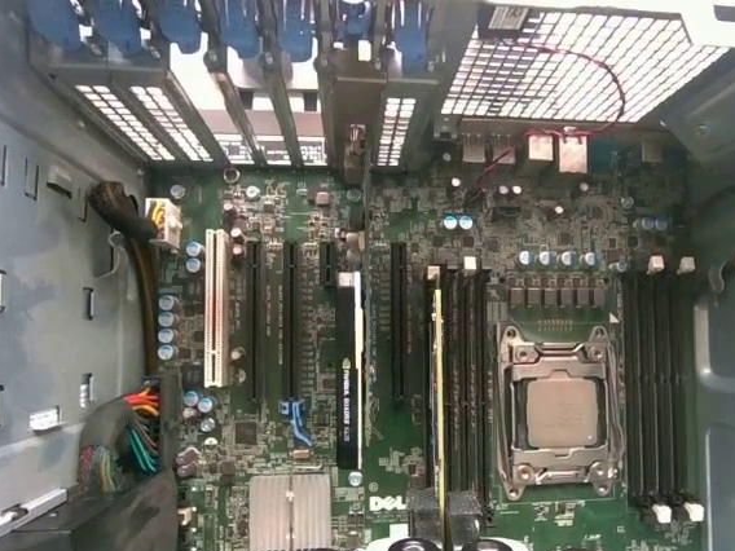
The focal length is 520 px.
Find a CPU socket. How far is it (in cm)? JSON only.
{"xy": [558, 432], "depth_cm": 30.1}
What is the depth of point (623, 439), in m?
0.309
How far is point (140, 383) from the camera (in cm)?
27.4
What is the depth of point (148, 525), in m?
0.224
